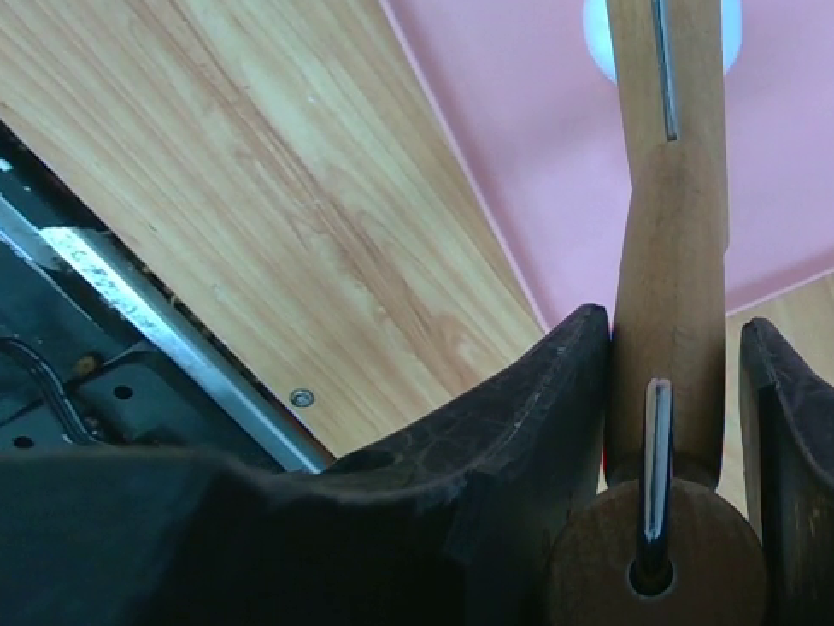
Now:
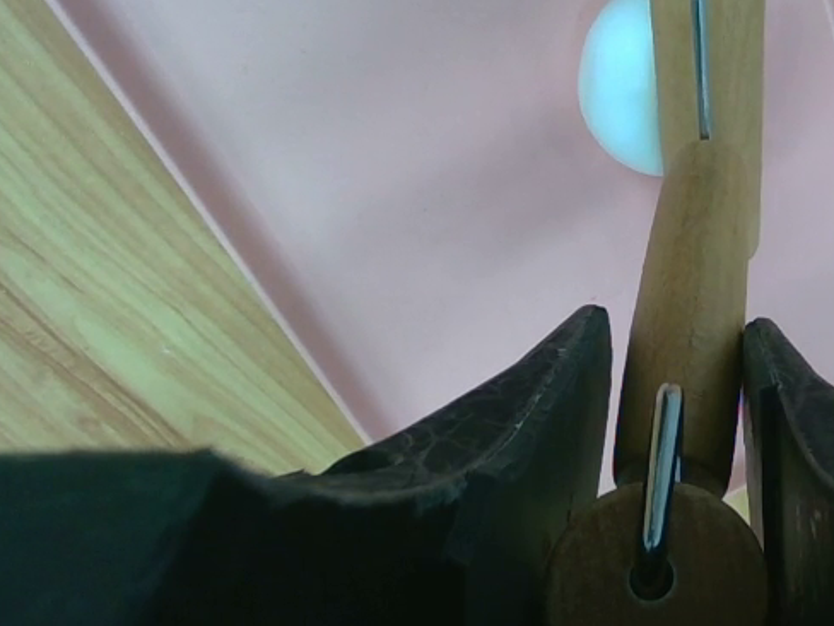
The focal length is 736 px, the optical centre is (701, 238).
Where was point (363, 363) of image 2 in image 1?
[475, 135]
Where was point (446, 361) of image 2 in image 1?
[548, 145]
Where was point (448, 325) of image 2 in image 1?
[552, 110]
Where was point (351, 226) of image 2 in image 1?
[477, 1]
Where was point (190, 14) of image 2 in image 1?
out of view
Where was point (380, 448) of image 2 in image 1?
on the gripper
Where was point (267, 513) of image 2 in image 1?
on the gripper
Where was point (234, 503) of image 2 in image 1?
on the gripper
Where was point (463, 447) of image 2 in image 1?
on the gripper
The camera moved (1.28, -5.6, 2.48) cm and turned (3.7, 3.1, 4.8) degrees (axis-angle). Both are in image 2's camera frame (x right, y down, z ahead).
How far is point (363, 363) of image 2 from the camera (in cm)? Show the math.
Same point in image 1: (475, 135)
Lens distortion: small
With the camera's turn undone = (475, 135) rotated by (-3.7, -3.1, -4.8) degrees = (426, 203)
Shift in y = 203 − 363 = -160 px
Pixels from centre = 203 − 238 = -35 px
Depth = (focal length × move down − pixels from centre × move ahead) ÷ shift = (736 × (-5.6) − (-35) × 2.48) ÷ (-160) = (-4121.6 − (-86.8)) ÷ (-160) = -4034.8 ÷ (-160) = 25.2 cm
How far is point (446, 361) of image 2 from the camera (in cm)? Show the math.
Same point in image 1: (548, 145)
Lens distortion: small
With the camera's turn undone = (548, 145) rotated by (-3.7, -3.1, -4.8) degrees = (502, 207)
Shift in y = 207 − 361 = -154 px
Pixels from centre = 207 − 238 = -31 px
Depth = (focal length × move down − pixels from centre × move ahead) ÷ shift = (736 × (-5.6) − (-31) × 2.48) ÷ (-154) = (-4121.6 − (-76.88)) ÷ (-154) = -4044.72 ÷ (-154) = 26.3 cm
